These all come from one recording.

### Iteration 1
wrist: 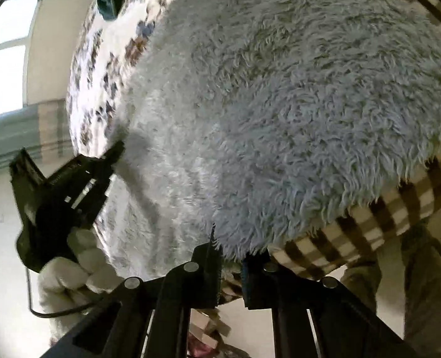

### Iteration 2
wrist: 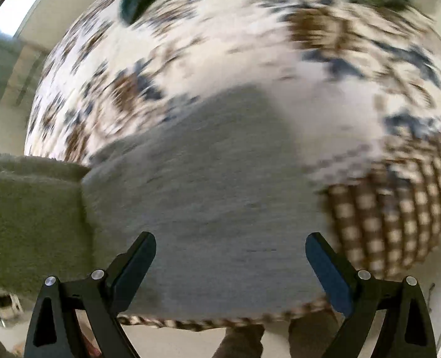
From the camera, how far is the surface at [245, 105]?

24.8 centimeters

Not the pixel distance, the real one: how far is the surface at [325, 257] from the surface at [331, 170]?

15.4 centimeters

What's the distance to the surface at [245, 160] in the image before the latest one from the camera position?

9.3 centimeters

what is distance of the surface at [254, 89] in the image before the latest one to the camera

8.7 centimeters

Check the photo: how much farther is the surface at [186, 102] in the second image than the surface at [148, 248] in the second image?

19.8 centimeters

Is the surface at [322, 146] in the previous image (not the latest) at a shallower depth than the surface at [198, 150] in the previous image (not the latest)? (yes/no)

yes

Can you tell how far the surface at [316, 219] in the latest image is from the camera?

19.8 centimeters

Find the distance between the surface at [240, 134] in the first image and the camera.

9.5 centimeters

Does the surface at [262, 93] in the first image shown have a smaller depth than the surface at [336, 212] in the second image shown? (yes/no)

yes

